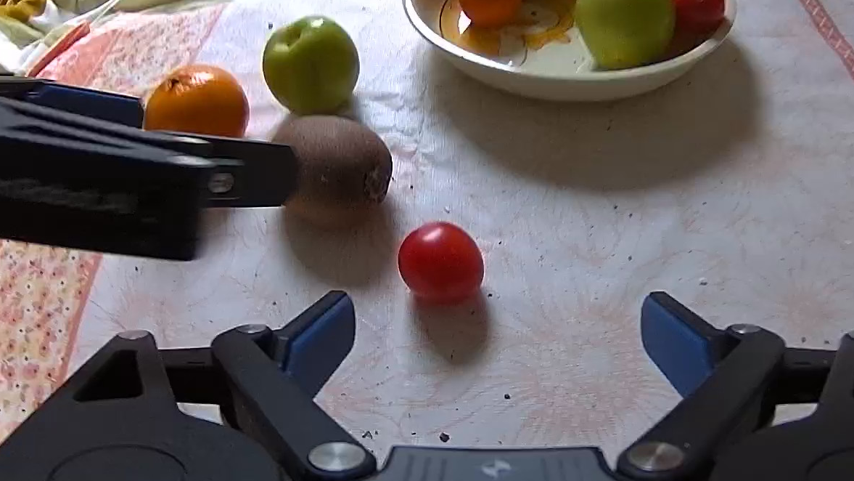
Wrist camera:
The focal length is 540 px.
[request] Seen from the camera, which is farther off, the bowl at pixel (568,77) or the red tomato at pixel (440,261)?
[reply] The bowl.
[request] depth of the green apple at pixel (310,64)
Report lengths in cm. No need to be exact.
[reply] Approx. 26cm.
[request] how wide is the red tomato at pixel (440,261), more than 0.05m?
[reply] No.
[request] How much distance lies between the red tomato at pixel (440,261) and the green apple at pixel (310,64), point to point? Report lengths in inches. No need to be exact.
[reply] Approx. 5in.
